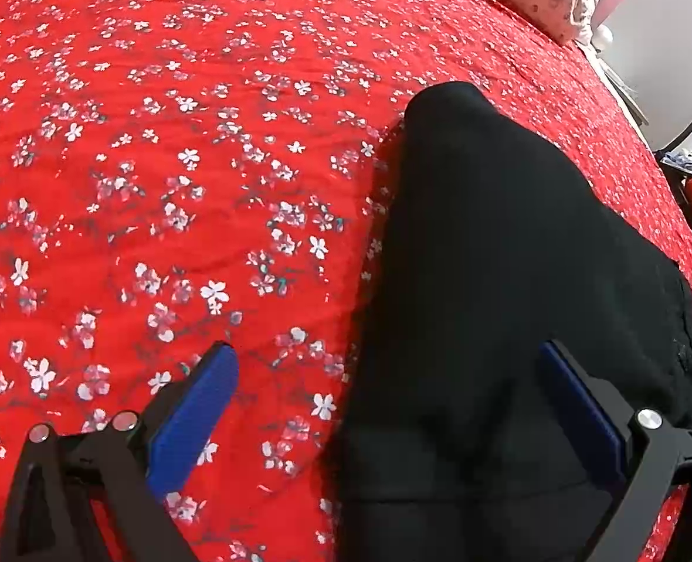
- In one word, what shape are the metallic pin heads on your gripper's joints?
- Round
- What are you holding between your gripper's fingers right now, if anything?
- Nothing, the gripper is open
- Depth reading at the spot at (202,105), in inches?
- 6 inches or so.
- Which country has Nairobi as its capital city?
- Kenya
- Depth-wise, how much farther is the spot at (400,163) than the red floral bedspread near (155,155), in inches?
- It's 3 inches farther away.
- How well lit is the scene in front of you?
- The scene is brightly lit, with the printed pattern easy to see.
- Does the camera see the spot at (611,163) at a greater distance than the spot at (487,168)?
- yes
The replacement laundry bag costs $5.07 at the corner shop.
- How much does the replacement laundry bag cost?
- The replacement laundry bag costs $5.07.
